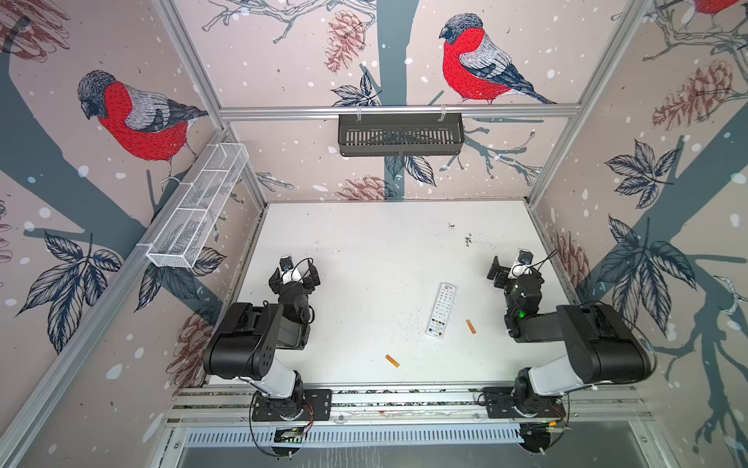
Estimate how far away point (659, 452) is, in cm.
68.8
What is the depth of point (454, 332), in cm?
87.4
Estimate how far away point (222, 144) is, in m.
0.942
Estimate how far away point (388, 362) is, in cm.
82.6
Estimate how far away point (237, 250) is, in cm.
114.0
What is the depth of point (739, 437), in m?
0.536
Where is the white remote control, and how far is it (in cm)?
(438, 325), 87.0 cm
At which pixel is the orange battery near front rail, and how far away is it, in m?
(387, 357), 0.828 m
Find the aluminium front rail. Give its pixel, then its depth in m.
(189, 405), 0.772 m
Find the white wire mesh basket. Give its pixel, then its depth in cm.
(182, 239), 72.8 cm
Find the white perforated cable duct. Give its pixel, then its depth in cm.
(499, 434), 70.3 cm
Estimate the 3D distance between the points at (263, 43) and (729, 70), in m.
1.081
